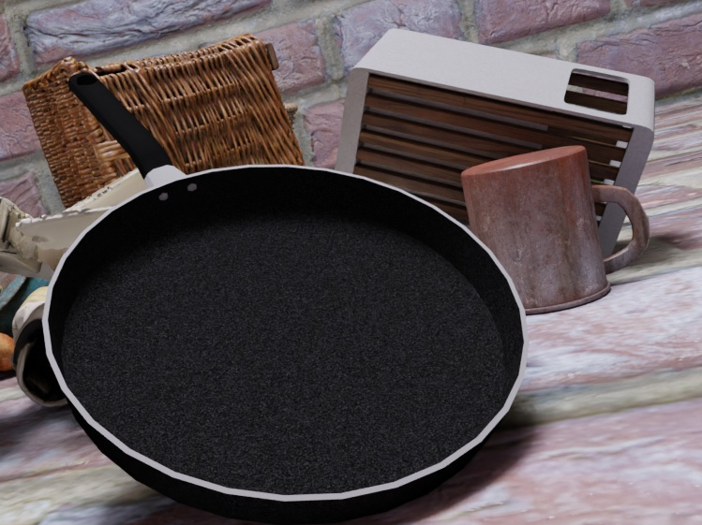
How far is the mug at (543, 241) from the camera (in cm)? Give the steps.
Edges: (478, 238), (638, 199)
Physical span ≈ 11.8 cm
Span in pixels = √((638 - 478)² + (238 - 199)²) = 165 px
Focal length ≈ 860 px
Depth = focal length · physical span / span in pixels = 860 · 11.8 / 165 = 61.5 cm
